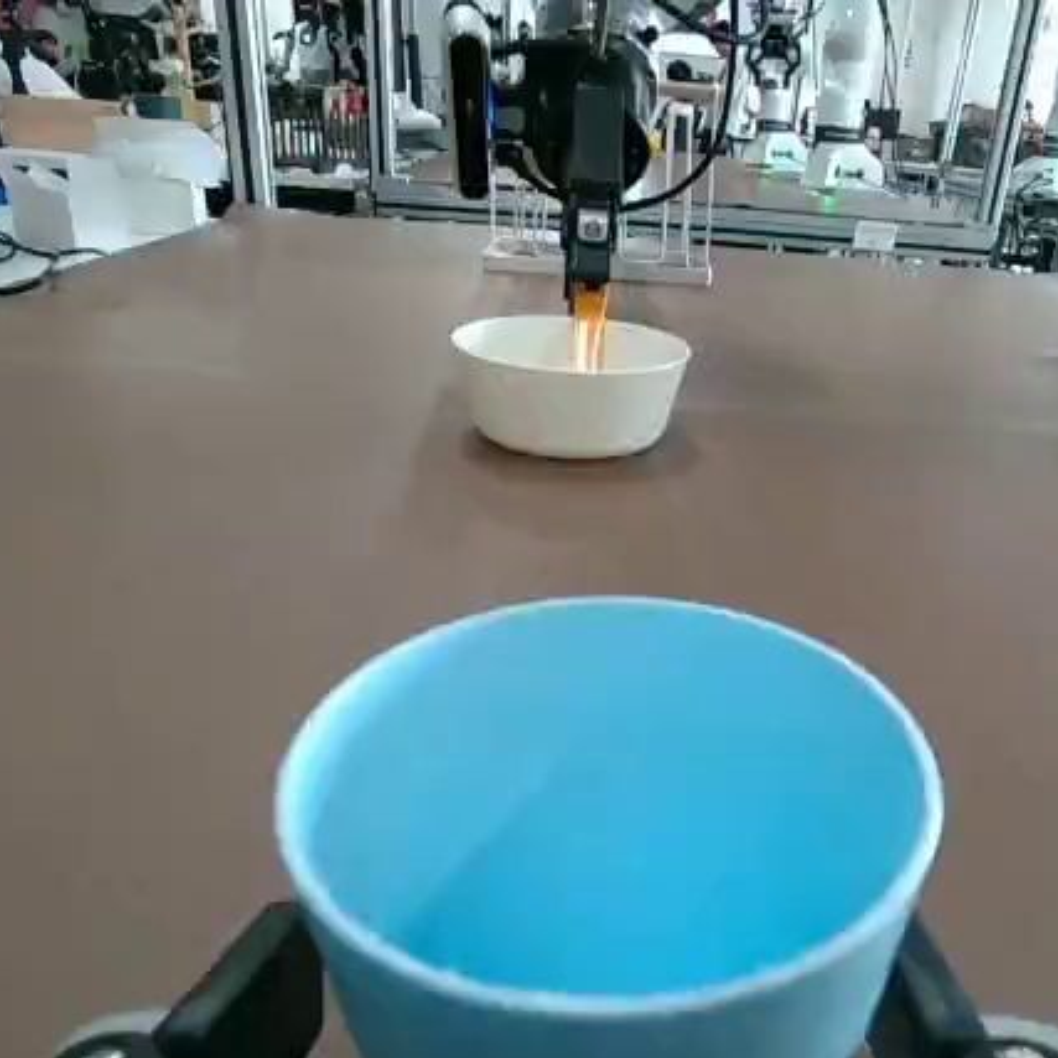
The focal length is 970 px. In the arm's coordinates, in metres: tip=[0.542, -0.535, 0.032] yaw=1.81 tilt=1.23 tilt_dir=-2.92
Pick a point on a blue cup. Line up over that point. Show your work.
Blue cup: pixel (610, 920)
Where the gripper would land: (600, 920)
Error right in the image ≈ 0.001 m
Error up in the image ≈ 0.000 m
Image right, in the arm's axes = (cos(yaw), sin(yaw)) = (cos(1.81), sin(1.81)) = (-0.237, 0.972)
Image up, in the arm's axes = (-sin(yaw), cos(yaw)) = (-0.972, -0.237)
Move = error right · image right + error up · image up = 0.001 · (-0.237, 0.972) + 0.000 · (-0.972, -0.237) = (0.000, 0.001) m
Target = tip + move = (0.542, -0.535) + (0.000, 0.001) = (0.542, -0.534) m
Distance to move = √(0.000² + 0.001²) = 0.001 m
Lined up to begin with (within 0.02 m)? 0.001 < 0.02, so yes
